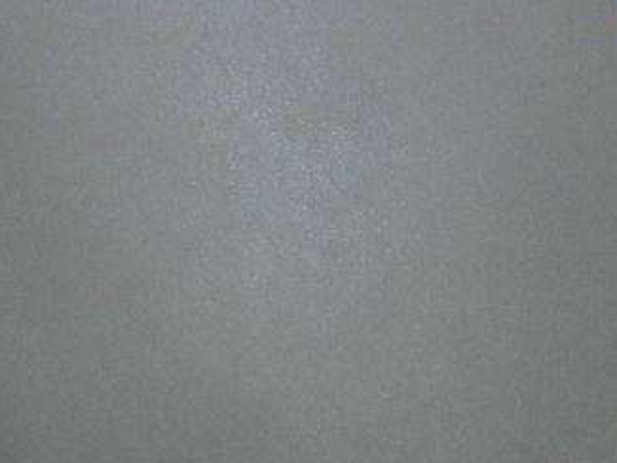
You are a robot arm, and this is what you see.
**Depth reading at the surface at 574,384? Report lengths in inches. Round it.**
9 in

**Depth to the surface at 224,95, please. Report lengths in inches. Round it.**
11 in

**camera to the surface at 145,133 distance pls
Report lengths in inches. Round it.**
11 in

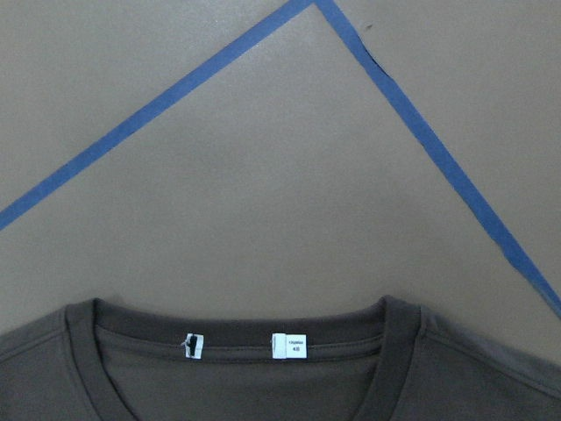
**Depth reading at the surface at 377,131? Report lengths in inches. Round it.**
9 in

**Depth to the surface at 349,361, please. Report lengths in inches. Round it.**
9 in

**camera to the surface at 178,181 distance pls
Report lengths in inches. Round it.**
10 in

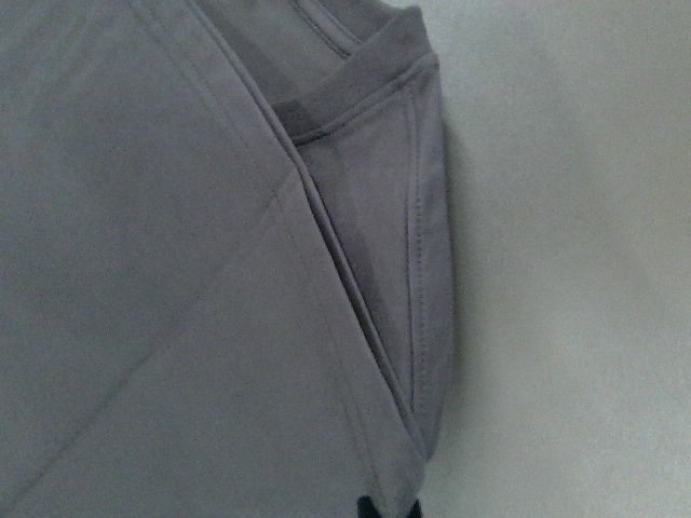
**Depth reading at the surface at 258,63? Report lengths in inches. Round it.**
9 in

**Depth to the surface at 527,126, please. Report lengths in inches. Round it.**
8 in

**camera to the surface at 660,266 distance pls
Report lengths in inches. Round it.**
7 in

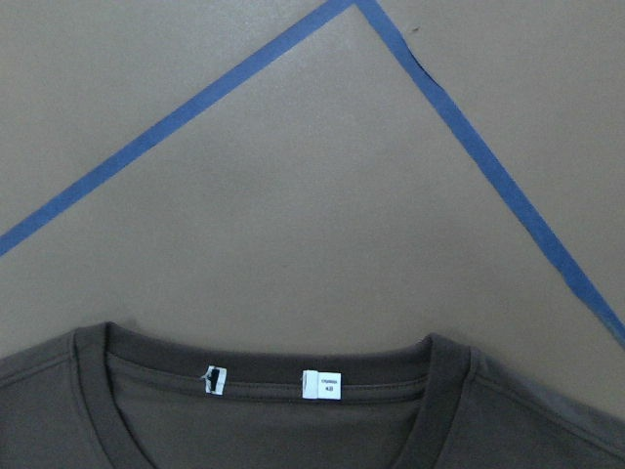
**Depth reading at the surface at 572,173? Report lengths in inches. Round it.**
9 in

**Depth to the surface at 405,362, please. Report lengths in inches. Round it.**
9 in

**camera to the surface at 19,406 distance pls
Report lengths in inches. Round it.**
9 in

